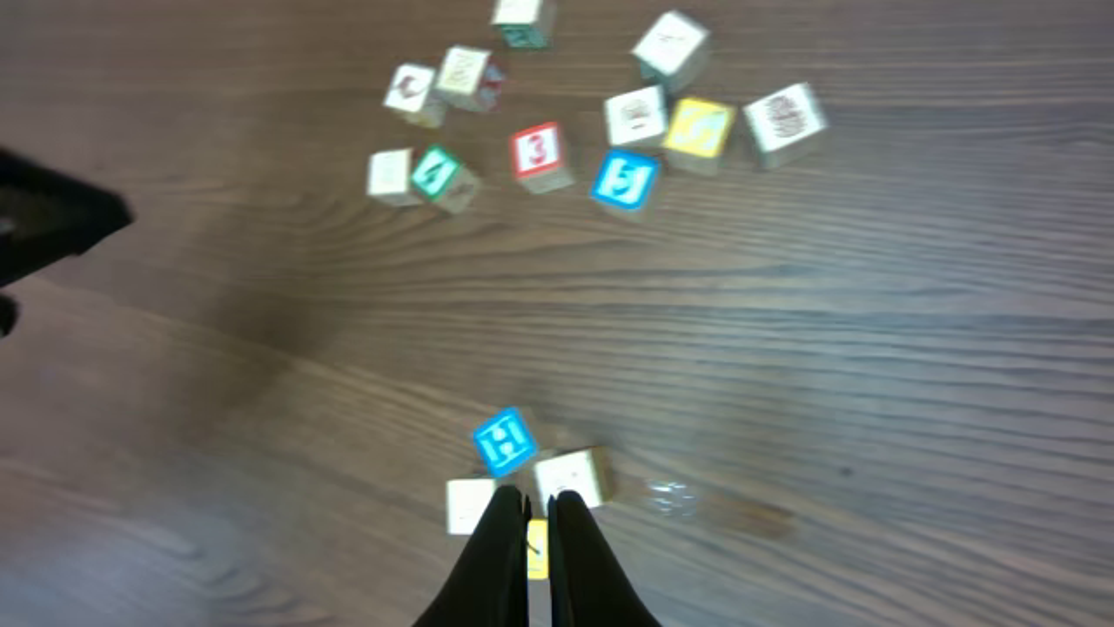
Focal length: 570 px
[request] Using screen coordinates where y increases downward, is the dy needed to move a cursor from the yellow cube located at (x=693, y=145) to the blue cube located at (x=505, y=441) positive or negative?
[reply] Positive
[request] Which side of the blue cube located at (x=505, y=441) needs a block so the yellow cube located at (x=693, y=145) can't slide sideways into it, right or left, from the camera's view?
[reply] Right
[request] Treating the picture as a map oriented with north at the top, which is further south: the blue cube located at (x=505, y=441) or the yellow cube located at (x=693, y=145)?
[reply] The blue cube
